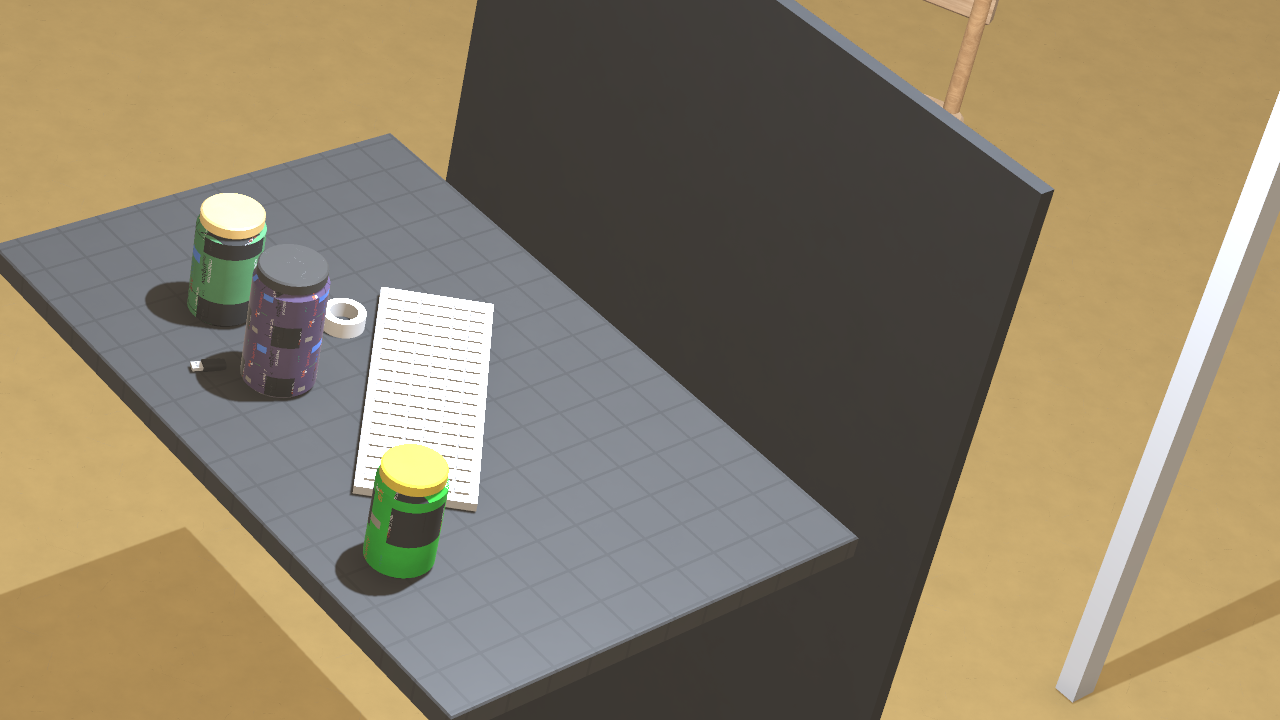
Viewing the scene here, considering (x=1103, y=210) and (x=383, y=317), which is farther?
(x=1103, y=210)

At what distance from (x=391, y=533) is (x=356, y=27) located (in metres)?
2.707

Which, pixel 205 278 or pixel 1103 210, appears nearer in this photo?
pixel 205 278

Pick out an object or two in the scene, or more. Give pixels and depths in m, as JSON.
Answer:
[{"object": "jar", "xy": [285, 321], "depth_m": 2.994}]

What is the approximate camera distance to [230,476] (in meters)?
2.945

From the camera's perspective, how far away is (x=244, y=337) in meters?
3.054

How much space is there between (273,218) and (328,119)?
182.2cm

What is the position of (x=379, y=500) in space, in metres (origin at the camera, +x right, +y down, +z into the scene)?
(-0.258, 0.139, 2.819)

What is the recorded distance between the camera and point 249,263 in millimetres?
3097

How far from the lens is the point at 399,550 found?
283.8 cm

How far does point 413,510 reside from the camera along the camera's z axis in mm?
2807

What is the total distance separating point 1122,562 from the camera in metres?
4.074

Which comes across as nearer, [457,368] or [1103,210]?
[457,368]

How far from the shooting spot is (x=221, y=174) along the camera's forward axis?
4923mm

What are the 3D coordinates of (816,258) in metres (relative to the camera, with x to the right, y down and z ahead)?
(0.196, -0.113, 3.160)

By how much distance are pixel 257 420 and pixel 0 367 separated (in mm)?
1488

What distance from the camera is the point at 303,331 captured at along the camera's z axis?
3.009m

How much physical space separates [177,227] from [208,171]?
166.9cm
